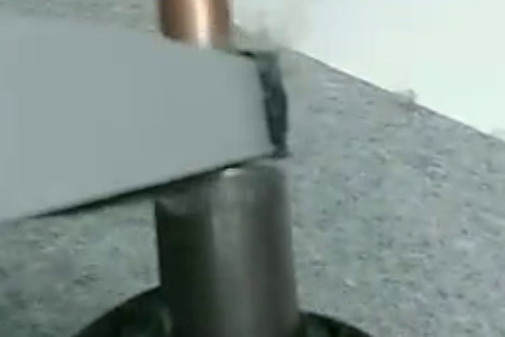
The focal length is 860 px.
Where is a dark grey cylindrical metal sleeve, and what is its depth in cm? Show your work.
Position in the image: (220, 223)
Opposite edges: (170, 308), (298, 301)
Apparent span = sqrt((298 - 170)**2 + (308 - 301)**2) = 128 px
Physical span ~ 1.7 cm
Distance from the camera = focal length * physical span / apparent span = 860 * 1.7 / 128 = 11.4 cm
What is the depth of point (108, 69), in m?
0.091
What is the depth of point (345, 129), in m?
0.479
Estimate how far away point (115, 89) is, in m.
0.092
